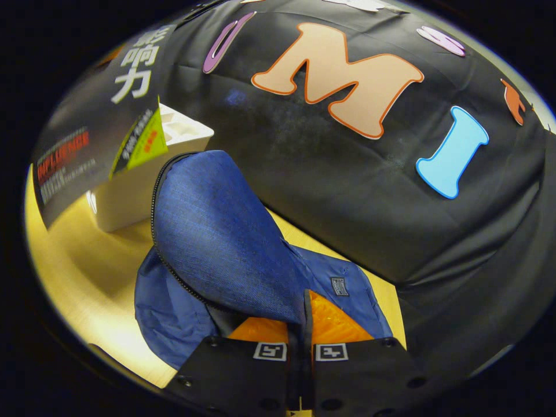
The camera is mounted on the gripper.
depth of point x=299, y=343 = 7.0 centimeters
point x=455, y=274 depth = 37.9 centimeters
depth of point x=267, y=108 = 41.4 centimeters
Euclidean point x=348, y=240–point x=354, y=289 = 21.8 centimeters
